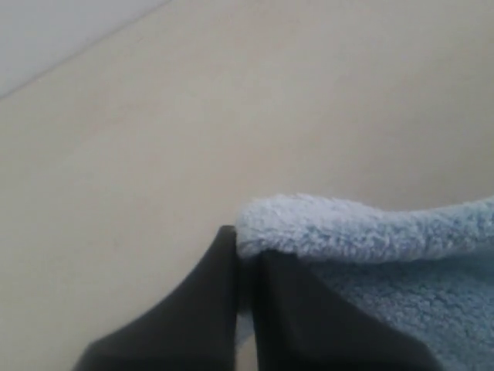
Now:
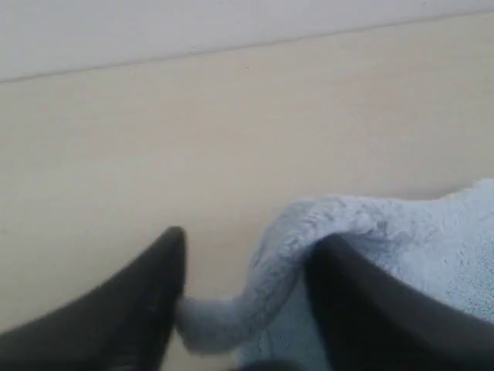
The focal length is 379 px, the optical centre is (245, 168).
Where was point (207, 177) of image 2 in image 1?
[129, 151]
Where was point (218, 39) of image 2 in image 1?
[106, 21]
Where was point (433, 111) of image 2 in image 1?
[318, 10]
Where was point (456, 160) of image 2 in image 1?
[347, 47]
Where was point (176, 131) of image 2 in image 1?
[92, 120]
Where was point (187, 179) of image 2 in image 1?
[112, 159]
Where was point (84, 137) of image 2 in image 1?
[13, 157]
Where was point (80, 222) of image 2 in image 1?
[29, 232]
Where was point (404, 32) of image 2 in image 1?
out of view
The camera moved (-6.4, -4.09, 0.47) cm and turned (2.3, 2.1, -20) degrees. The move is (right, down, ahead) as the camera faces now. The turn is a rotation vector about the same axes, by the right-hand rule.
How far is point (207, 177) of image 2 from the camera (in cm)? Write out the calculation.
In image 1: (129, 151)
Lens distortion: small
Without the rotation = (129, 151) rotated by (-2.3, -2.1, 20) degrees = (125, 124)
Shift in x = 125 - 207 = -82 px
Pixels from centre = 125 - 245 = -120 px
Depth = (focal length * move right - pixels from centre * move ahead) / shift = (379 * (-6.4) - (-120) * 0.47) / (-82) = (-2425.6 - (-56.4)) / (-82) = -2369.2 / (-82) = 28.9 cm
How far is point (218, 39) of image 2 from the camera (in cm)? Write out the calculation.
In image 1: (106, 21)
Lens distortion: small
Without the rotation = (106, 21) rotated by (-2.3, -2.1, 20) degrees = (149, -4)
Shift in x = 149 - 218 = -69 px
Pixels from centre = 149 - 245 = -96 px
Depth = (focal length * move right - pixels from centre * move ahead) / shift = (379 * (-6.4) - (-96) * 0.47) / (-69) = (-2425.6 - (-45.12)) / (-69) = -2380.48 / (-69) = 34.5 cm
